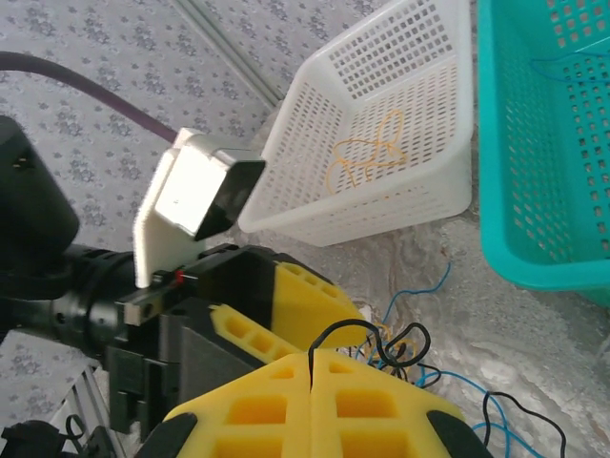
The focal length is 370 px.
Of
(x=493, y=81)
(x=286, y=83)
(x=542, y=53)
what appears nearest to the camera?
(x=493, y=81)

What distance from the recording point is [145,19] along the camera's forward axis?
29.35 inches

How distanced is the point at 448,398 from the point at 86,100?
0.763 metres

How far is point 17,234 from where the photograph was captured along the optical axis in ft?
0.525

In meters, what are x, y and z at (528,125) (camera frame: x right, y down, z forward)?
(0.176, -0.082, 0.292)

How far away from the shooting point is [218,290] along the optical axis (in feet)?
0.621

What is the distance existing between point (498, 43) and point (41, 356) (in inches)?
33.70

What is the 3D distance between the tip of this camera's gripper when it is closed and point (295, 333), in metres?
0.123

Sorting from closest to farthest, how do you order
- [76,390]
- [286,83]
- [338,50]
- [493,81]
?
[493,81]
[338,50]
[76,390]
[286,83]

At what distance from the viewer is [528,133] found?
28.7 cm

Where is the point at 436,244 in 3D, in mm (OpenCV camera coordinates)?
(126, 15, 362)

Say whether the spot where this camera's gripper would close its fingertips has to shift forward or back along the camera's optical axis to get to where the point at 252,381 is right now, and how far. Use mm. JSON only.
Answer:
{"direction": "back", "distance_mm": 18}

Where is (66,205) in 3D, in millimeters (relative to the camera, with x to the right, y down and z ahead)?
(-120, -12, 185)

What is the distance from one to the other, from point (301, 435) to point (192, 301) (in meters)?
0.107

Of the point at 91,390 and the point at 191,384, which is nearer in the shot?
the point at 191,384

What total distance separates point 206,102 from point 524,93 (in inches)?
27.27

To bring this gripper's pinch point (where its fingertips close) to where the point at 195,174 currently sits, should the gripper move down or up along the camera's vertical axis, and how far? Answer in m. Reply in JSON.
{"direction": "up", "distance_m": 0.059}

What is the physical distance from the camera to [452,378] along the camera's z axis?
0.923 feet

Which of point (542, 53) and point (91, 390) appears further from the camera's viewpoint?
point (91, 390)

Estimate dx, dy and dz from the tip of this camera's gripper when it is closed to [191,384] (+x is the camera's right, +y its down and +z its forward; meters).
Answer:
(-0.042, 0.020, 0.040)

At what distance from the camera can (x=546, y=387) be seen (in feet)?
0.788

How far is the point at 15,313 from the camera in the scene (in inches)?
7.56

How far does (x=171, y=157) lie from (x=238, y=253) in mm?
72

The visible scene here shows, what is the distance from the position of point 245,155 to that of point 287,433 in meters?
0.133

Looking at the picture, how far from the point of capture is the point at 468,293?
0.312 metres

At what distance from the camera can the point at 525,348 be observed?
26.1 cm

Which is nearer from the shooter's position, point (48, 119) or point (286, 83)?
point (48, 119)
